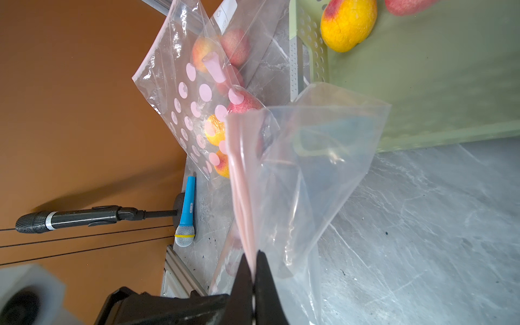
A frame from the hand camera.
I need the green basket @ (437, 61) at the blue toy microphone. Do I move it left or right in the picture? Answer: Left
To increase the distance from the green basket @ (437, 61), which vertical direction in the image should the gripper take? Answer: Down
Which vertical direction in the frame gets the blue toy microphone over to the green basket @ (437, 61)? Answer: Up
